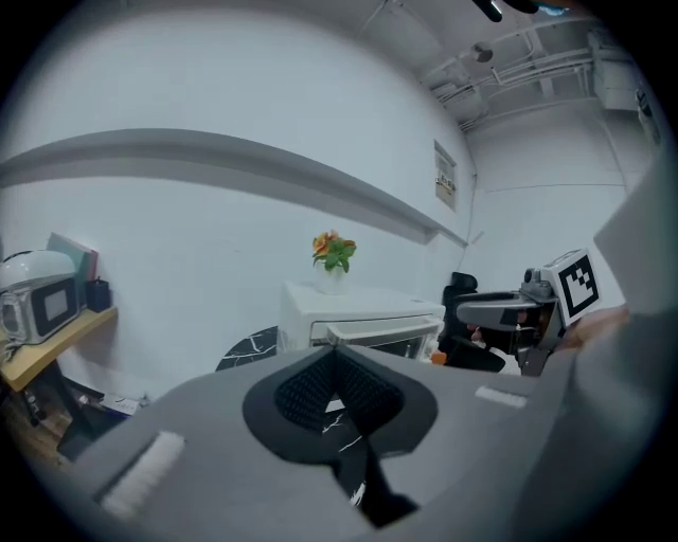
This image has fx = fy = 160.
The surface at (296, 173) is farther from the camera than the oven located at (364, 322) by 42.4 cm.
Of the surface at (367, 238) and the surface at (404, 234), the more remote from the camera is the surface at (404, 234).
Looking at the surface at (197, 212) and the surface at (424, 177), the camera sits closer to the surface at (197, 212).
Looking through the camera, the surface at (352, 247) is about 34.2 cm away.
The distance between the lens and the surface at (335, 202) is 83.1 cm.
